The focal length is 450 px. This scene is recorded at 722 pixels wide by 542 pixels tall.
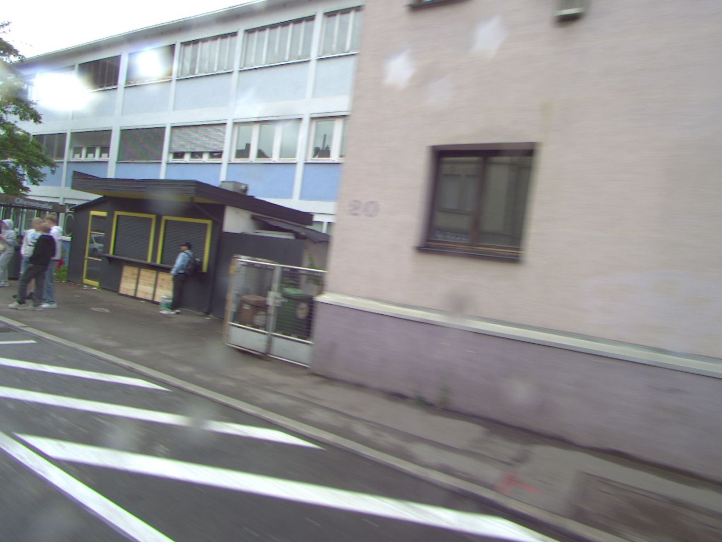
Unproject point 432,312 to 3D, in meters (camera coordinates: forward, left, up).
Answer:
(5.71, -0.92, -0.52)

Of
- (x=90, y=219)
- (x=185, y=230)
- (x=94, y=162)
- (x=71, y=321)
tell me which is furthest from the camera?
(x=94, y=162)

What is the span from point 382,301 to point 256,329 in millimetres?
2661

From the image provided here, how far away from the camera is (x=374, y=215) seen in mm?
6272

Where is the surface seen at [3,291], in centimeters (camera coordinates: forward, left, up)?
(1170, 914, -50)

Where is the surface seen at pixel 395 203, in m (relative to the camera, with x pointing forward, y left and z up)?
(6.14, -0.48, 0.89)

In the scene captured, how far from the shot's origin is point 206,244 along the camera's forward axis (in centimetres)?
1111

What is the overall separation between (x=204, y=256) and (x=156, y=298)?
76.9 inches

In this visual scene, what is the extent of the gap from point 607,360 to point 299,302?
5377 millimetres

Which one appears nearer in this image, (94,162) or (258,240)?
(258,240)

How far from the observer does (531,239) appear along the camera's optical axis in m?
5.15

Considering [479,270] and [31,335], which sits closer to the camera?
[479,270]

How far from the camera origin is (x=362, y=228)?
6404 millimetres

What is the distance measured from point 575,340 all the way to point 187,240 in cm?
976

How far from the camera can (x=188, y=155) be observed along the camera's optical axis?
59.8 ft

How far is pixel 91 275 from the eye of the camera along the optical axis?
15354 mm

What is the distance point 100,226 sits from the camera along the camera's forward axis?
50.6 feet

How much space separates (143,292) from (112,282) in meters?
1.76

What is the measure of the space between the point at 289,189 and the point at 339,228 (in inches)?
358

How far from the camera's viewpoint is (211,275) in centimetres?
1090

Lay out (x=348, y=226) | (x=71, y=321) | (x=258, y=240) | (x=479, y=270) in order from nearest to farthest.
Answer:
(x=479, y=270) < (x=348, y=226) < (x=71, y=321) < (x=258, y=240)

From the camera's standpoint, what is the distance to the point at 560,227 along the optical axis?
500 centimetres

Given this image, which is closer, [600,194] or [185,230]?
[600,194]
